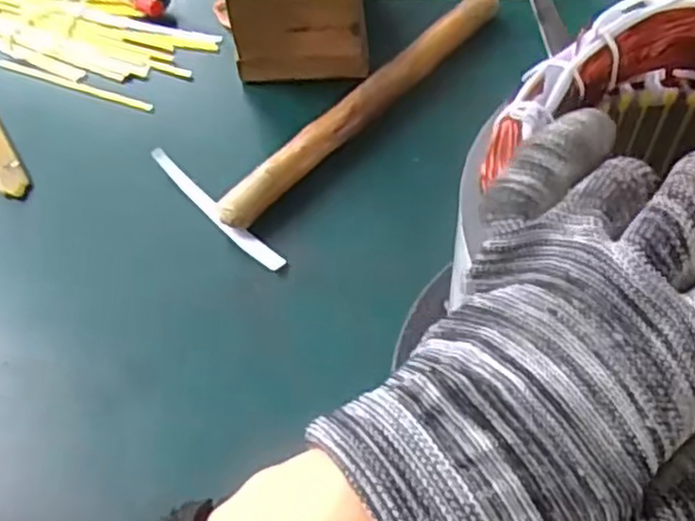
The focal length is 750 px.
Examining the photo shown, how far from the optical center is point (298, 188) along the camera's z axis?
1.453ft

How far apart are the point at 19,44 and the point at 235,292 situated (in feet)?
0.832

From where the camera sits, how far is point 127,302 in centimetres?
40.9

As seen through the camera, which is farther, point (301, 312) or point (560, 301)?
point (301, 312)

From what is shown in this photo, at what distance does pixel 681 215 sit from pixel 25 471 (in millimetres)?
316

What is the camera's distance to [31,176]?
1.508 ft

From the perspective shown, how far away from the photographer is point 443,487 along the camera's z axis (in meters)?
0.165

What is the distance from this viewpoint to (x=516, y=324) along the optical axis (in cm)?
18.2

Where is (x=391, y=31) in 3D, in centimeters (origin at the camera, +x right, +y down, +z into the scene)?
(3.2, -16.0, 53.4)

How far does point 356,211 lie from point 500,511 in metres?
0.298

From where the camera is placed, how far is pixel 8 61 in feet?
1.696

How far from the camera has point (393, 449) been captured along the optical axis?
0.171m

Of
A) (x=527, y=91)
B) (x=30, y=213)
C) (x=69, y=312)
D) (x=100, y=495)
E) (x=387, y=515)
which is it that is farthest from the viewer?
(x=30, y=213)

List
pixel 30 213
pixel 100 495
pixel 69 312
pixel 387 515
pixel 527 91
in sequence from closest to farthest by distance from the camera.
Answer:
pixel 387 515 < pixel 527 91 < pixel 100 495 < pixel 69 312 < pixel 30 213

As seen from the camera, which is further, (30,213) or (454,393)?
(30,213)

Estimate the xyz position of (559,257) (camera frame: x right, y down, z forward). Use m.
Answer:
(0.054, -0.001, 0.186)

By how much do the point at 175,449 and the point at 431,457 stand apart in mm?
225

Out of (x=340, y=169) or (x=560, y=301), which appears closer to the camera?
(x=560, y=301)

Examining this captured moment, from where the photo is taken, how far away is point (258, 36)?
0.471m

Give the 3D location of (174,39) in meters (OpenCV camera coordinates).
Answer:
(-0.115, -0.148, 0.524)

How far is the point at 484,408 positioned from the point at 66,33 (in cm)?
45.9

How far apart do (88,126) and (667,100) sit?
0.345 meters

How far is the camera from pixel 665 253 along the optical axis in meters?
0.170
